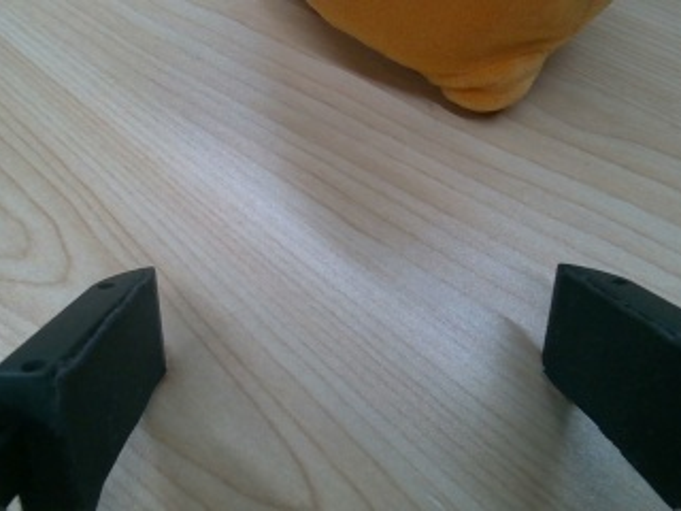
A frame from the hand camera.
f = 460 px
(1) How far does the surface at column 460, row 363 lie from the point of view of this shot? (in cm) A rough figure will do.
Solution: Approximately 10 centimeters.
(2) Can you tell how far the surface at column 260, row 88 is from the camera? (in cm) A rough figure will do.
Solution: Looks like 14 centimeters.
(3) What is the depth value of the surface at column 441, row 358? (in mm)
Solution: Looks like 103 millimeters.
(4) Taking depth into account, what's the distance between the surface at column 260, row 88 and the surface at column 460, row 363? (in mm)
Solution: Roughly 98 millimeters.
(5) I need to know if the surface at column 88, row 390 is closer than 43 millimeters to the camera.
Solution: No
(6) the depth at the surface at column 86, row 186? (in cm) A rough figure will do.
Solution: About 12 centimeters from the camera.
